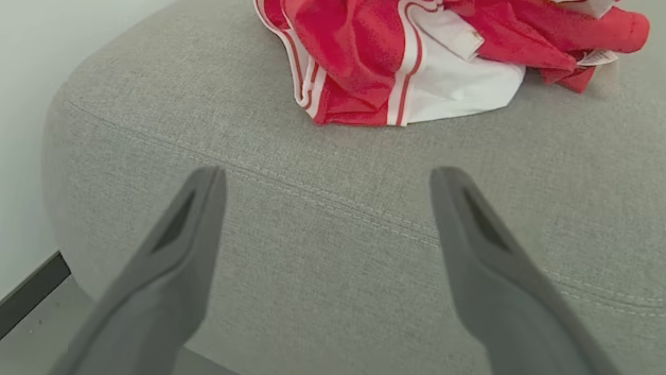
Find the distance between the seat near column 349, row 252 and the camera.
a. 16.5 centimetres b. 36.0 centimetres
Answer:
b.
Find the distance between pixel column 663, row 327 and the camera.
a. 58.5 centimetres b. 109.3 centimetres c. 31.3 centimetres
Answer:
c.
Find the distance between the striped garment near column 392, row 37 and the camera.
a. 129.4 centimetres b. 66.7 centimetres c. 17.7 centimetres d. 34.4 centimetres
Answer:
d.
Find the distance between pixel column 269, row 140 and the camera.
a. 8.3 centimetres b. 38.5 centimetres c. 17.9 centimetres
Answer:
b.
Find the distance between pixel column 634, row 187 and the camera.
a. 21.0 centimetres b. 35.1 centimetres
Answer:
b.
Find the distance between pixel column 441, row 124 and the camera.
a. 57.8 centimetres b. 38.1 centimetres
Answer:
b.
